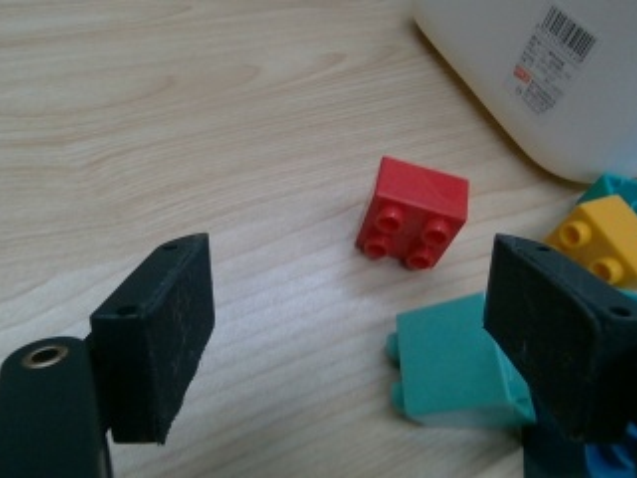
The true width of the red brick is 3.2 cm.
